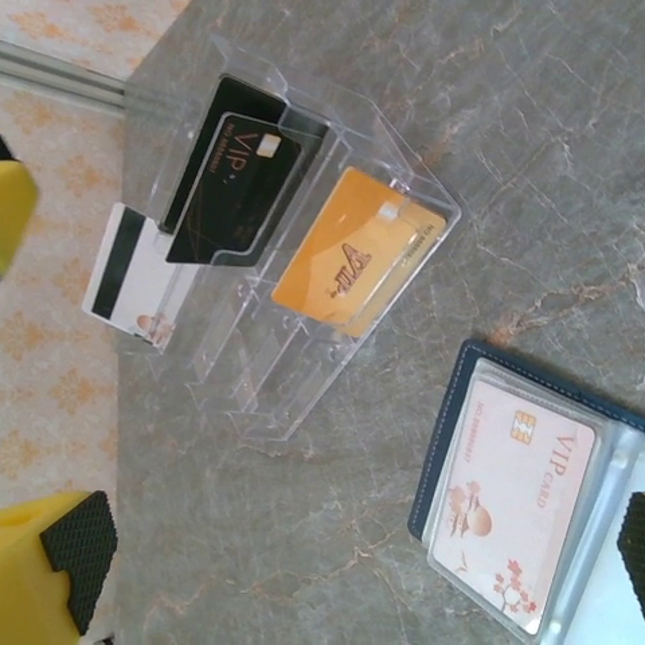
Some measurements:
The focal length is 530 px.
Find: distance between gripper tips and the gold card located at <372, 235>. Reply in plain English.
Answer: The gold card located at <372, 235> is located 18 centimetres from the end effector's fingertips.
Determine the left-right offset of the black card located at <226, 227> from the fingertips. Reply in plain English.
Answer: The side offset from the fingertips to the black card located at <226, 227> works out to 7 centimetres left.
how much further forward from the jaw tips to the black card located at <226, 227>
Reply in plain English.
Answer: Along where the gripper points, the separation between its tips and the black card located at <226, 227> is 19 centimetres.
